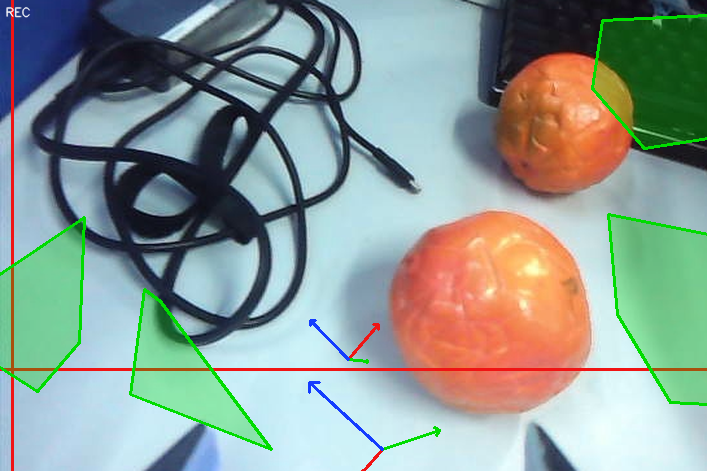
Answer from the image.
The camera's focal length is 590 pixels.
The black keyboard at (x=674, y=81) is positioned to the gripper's right.
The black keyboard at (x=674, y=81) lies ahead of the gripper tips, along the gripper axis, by 0.328 m.
